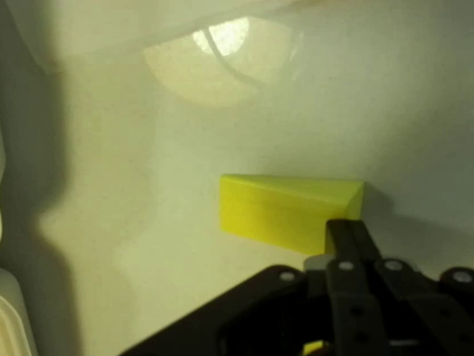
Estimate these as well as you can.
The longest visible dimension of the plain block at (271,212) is 6.0 cm.
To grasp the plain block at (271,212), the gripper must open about 3.2 cm.
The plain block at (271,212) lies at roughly 18.2 cm from the camera.
